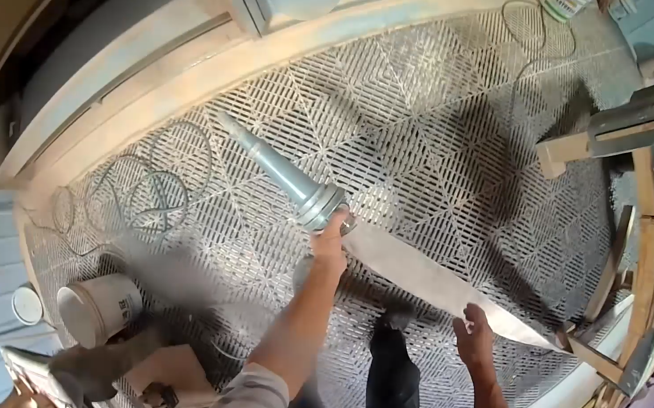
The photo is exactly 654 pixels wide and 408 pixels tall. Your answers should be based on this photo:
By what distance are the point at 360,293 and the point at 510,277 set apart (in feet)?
2.33

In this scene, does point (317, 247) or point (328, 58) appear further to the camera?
point (328, 58)

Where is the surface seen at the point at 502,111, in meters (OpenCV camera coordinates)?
(0.801, -0.394, 0.987)

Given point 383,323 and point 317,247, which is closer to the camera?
point 317,247

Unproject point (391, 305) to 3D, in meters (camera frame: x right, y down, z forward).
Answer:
(0.262, 0.414, 1.027)

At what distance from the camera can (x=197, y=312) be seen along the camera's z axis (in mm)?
1048

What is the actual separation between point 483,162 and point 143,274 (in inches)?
63.61

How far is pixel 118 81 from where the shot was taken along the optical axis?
34.51 inches

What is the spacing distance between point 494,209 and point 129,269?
1.71 m

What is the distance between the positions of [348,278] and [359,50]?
93.3cm

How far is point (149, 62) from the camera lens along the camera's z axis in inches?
34.61

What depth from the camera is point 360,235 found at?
0.54 m

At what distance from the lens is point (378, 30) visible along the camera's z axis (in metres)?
0.98

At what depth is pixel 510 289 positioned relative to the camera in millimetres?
1020

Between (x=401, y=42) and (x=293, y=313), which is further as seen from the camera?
(x=401, y=42)

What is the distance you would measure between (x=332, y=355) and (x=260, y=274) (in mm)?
463

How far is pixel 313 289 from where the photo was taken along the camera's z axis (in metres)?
0.41

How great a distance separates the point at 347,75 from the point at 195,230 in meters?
0.89

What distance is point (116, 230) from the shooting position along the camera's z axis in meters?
1.03

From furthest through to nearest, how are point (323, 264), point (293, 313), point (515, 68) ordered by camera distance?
1. point (515, 68)
2. point (323, 264)
3. point (293, 313)

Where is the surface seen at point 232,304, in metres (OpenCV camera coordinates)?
(-0.392, 0.434, 1.049)

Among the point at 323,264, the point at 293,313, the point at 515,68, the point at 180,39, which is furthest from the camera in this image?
the point at 515,68

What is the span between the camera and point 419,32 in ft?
3.22
